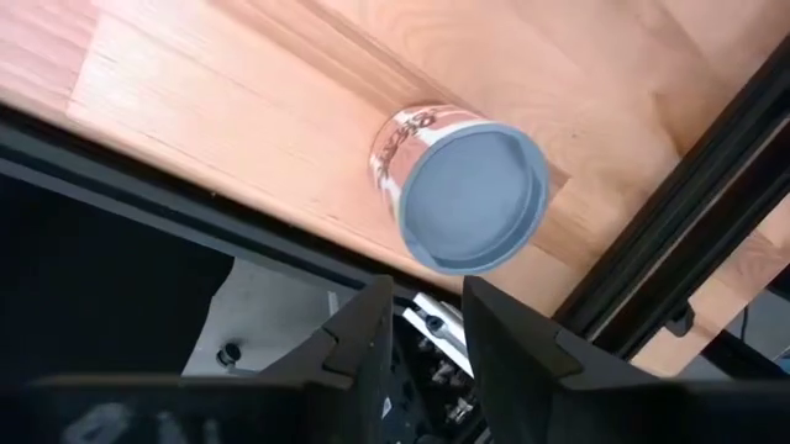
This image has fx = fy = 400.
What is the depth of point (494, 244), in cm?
16.6
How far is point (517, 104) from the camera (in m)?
0.201
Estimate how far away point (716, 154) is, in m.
0.231
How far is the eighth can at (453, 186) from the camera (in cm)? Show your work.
Actual size ≈ 6.0 cm
Edges: (394, 215), (537, 145)
Size in pixels = √((537 - 394)² + (215 - 145)²) = 159 px
Distance = focal length · actual size / size in pixels = 400 · 6.0 / 159 = 15.1 cm
